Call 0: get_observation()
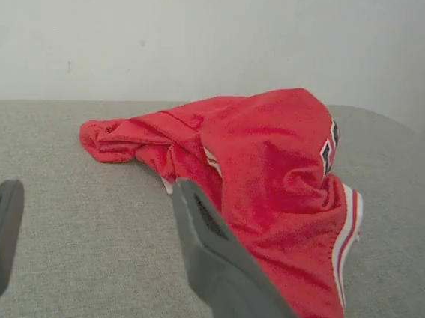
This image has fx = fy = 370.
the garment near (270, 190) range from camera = 25.4 centimetres
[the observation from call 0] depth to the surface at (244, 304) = 7.3 centimetres
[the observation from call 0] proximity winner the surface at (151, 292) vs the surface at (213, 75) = the surface at (151, 292)
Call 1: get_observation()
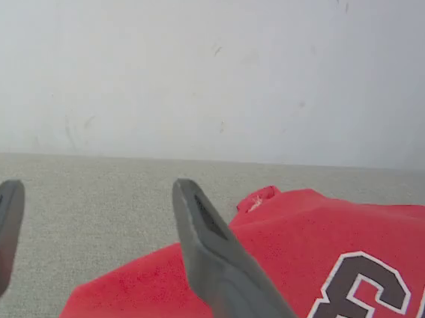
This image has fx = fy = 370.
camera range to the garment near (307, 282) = 27.0 centimetres
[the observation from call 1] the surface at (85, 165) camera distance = 44.5 centimetres
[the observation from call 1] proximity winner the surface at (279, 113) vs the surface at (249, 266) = the surface at (249, 266)
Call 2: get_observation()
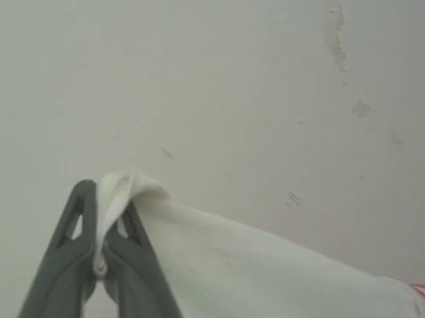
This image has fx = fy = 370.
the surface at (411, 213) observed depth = 40.2 centimetres
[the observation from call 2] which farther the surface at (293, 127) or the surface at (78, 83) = the surface at (293, 127)
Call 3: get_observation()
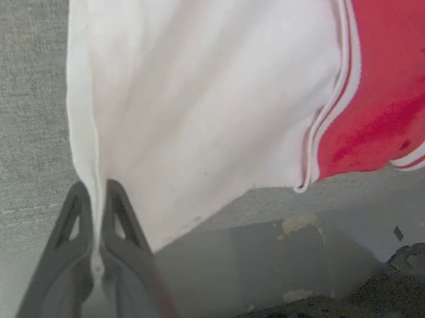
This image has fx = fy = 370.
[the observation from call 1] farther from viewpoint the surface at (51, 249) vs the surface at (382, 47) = the surface at (382, 47)
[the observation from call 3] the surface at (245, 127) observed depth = 15.8 centimetres
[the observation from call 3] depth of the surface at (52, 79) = 13.6 centimetres
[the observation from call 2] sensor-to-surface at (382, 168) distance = 38.4 centimetres
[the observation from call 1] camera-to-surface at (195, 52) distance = 59.6 centimetres
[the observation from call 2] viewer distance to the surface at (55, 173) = 28.9 centimetres
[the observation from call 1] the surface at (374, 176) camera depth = 52.9 centimetres
